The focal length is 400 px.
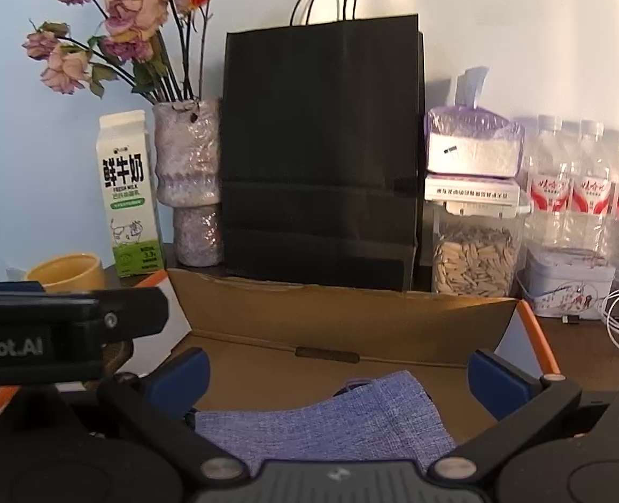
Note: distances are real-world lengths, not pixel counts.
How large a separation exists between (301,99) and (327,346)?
0.283 m

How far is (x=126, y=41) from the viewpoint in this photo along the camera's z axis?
390 millimetres

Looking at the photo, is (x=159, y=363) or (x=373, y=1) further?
(x=373, y=1)

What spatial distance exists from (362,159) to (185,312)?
25.4 cm

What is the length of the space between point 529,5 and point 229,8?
1.461 ft

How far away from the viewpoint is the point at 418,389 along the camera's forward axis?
225 mm

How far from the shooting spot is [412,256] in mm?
449

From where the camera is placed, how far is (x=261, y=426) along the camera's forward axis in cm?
22.6

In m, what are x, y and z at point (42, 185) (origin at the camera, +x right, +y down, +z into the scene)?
(-0.677, -0.167, 0.828)

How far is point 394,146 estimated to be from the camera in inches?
16.51

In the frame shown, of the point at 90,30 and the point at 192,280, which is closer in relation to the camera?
the point at 192,280

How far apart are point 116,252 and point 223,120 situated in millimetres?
242

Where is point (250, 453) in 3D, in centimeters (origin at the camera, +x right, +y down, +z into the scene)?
(-3.5, 11.1, 20.0)

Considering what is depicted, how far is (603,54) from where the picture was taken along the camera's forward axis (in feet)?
1.247

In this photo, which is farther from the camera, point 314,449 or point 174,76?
point 174,76

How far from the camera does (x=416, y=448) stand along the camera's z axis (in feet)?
0.606

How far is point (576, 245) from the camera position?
17.22 inches
